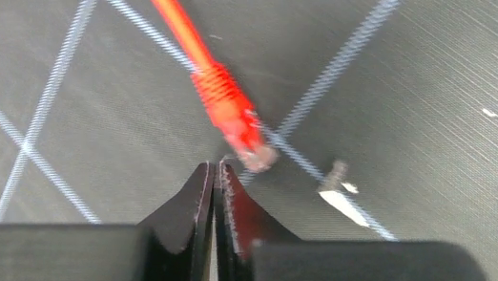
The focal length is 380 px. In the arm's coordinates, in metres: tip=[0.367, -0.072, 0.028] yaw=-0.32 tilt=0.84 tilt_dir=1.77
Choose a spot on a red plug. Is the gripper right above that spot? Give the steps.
Red plug: pixel (230, 110)
Spot straight below the gripper: (227, 167)
Error right in the image ≈ 0.007 m
Error up in the image ≈ 0.027 m
Image right, in the arm's axes = (cos(yaw), sin(yaw)) = (cos(-0.32), sin(-0.32)) = (0.949, -0.315)
Image up, in the arm's axes = (-sin(yaw), cos(yaw)) = (0.315, 0.949)
Move = error right · image right + error up · image up = 0.007 · (0.949, -0.315) + 0.027 · (0.315, 0.949) = (0.015, 0.023) m
Target = tip + move = (0.367, -0.072) + (0.015, 0.023) = (0.382, -0.049) m
Distance to move = √(0.015² + 0.023²) = 0.027 m
Lined up (within 0.02 m)? 0.027 ≥ 0.02, so no
